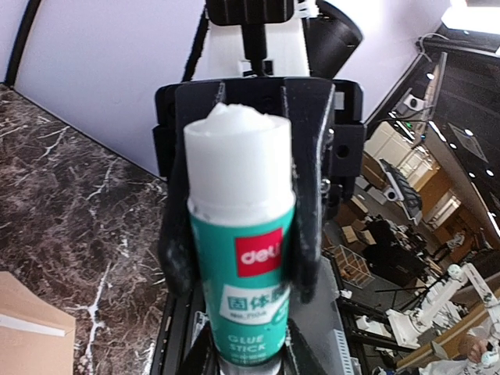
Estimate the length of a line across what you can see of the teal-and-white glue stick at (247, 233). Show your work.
Real span ≈ 1.9 cm
Opposite edges: (194, 237), (289, 231)
Apparent span = √((289 − 194)² + (237 − 231)²) = 95 px
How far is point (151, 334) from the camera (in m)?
0.37
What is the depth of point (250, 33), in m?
0.11
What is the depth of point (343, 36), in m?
0.16
